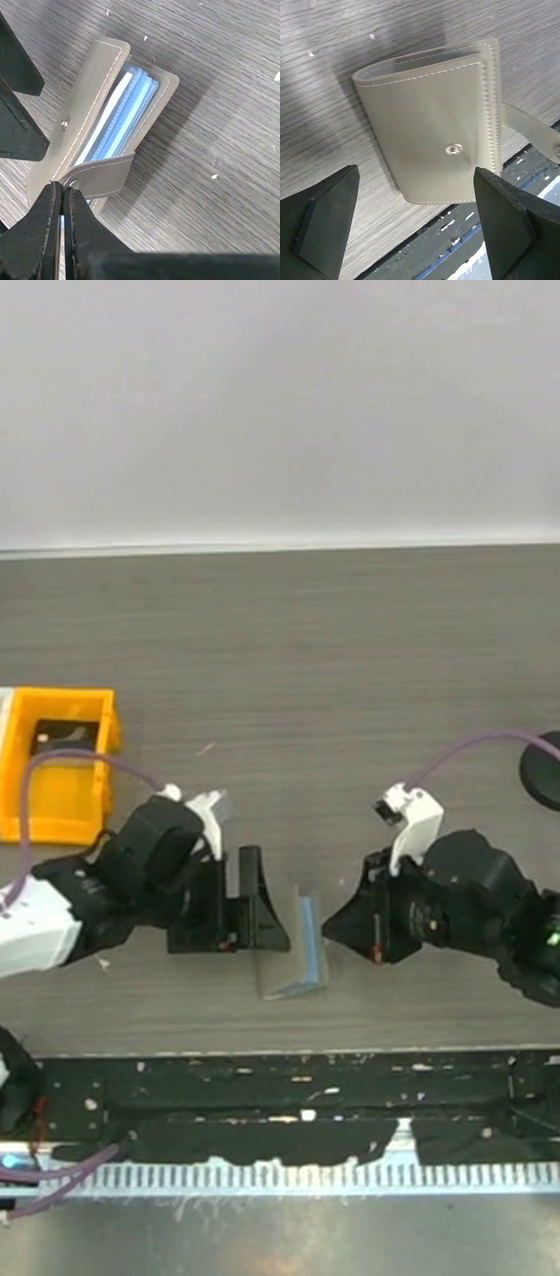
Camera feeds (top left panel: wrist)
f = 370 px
Input: Give me the range from the camera to the holder at (99, 69).
Output: 7.2 in
Input: Is the camera closer to the light blue credit cards at (124, 107) than to pixel (193, 124)? Return a boolean.
Output: True
Input: In three-dimensional space, how far apart are pixel (193, 124) and the light blue credit cards at (124, 107)?
Output: 2.2 in
Input: Judging from the image, how far is the holder at (99, 69) from pixel (237, 134)?
Output: 3.3 in
Input: Tell me the distance from the viewpoint to pixel (237, 134).
Output: 8.4 in
